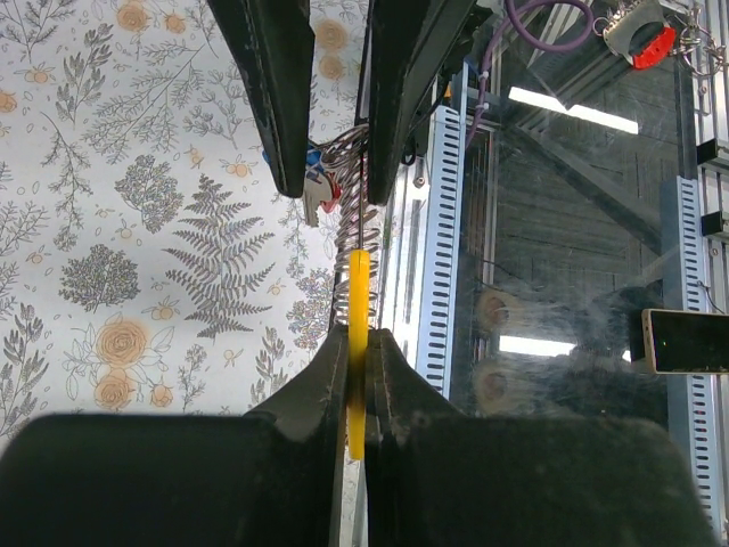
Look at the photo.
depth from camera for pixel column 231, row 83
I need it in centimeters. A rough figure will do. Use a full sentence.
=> Pixel column 231, row 83 has a depth from the camera of 45 centimeters.
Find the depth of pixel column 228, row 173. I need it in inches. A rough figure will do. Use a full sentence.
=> From where the picture was taken, pixel column 228, row 173 is about 17 inches away.
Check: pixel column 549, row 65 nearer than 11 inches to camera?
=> no
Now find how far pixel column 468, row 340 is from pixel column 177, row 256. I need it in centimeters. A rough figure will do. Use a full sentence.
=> A straight line from pixel column 177, row 256 to pixel column 468, row 340 would be 31 centimeters long.
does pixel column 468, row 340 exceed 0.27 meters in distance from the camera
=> yes
